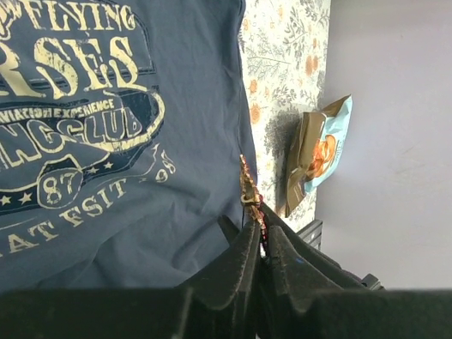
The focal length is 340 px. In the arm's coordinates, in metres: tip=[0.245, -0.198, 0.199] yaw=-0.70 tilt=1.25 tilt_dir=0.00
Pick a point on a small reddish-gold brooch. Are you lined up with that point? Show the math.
Small reddish-gold brooch: at (249, 188)
Going straight down, the gripper lands at: (26, 194)
Gap right in the picture ≈ 0.004 m
Gap up in the picture ≈ 0.017 m
Picture right, in the arm's axes = (cos(yaw), sin(yaw)) = (cos(-0.70), sin(-0.70)) = (0.765, -0.644)
Picture up, in the arm's axes = (-sin(yaw), cos(yaw)) = (0.644, 0.765)
Move = gap right · picture right + gap up · picture up = 0.004 · (0.765, -0.644) + 0.017 · (0.644, 0.765) = (0.014, 0.010) m
New position = tip + move = (0.245, -0.198) + (0.014, 0.010) = (0.259, -0.188) m
Length of the move = √(0.014² + 0.010²) = 0.017 m
Lined up (within 0.02 m)? 0.017 < 0.02, so yes
